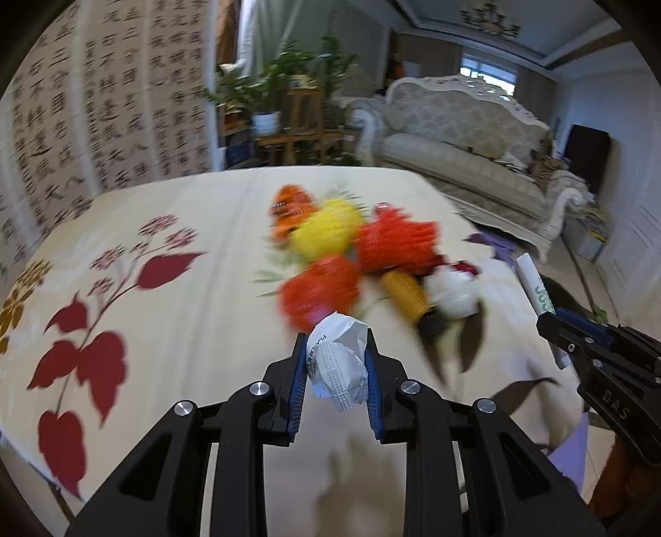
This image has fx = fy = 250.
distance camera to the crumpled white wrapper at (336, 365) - 9 cm.
